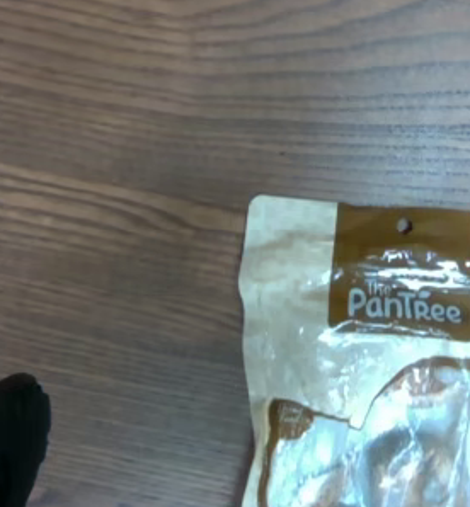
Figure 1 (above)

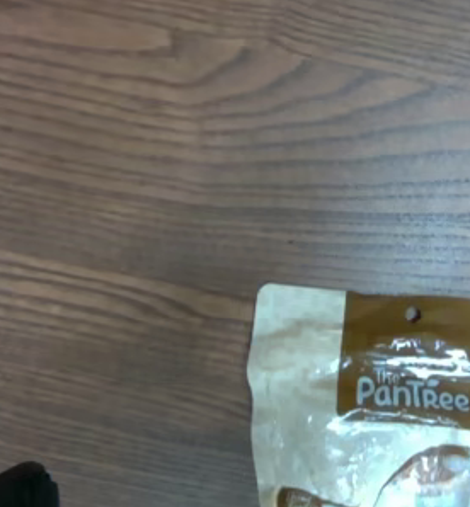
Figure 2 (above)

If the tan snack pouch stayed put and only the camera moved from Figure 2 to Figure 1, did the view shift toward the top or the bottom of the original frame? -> the bottom
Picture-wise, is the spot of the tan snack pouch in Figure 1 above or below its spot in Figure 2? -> above
